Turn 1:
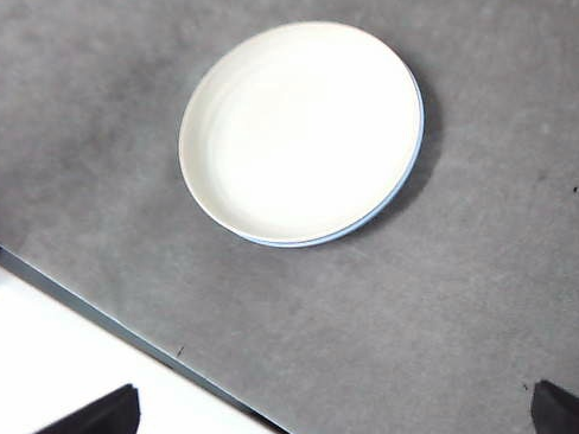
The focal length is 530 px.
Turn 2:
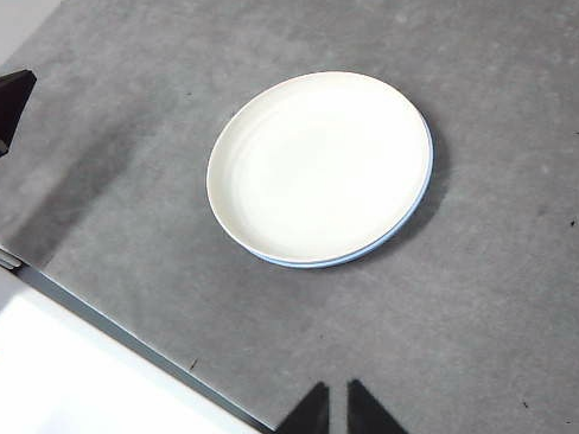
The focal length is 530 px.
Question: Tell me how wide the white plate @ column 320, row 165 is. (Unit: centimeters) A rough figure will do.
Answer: roughly 20cm

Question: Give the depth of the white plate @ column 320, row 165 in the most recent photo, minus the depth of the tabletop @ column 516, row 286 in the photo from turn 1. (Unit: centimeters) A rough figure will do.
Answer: 12cm

